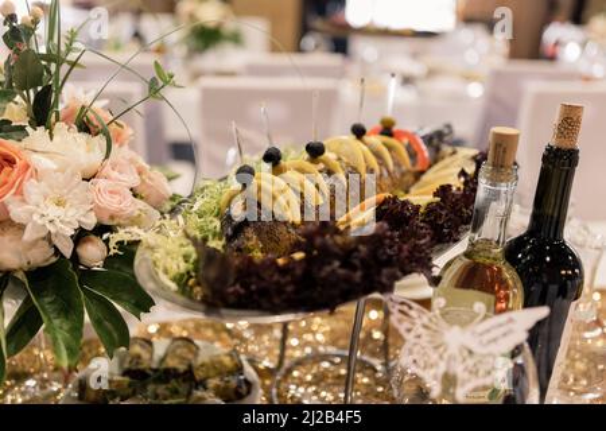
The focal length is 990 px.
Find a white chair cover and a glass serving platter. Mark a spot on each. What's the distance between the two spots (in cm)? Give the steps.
White chair cover: at (251, 119), depth ≈ 284.7 cm
Glass serving platter: at (240, 315), depth ≈ 102.0 cm
Gap across the image ≈ 39.0 cm
Depth gap = 284.7 − 102.0 = 182.7 cm
Straight-line distance = √(gap across the image² + depth gap²) = √(39.0² + 182.7²) = 186.8 cm
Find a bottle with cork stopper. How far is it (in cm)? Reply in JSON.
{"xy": [548, 244], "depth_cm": 115.7}
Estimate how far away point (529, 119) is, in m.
2.789
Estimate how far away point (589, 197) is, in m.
2.913
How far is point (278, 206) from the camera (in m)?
1.148
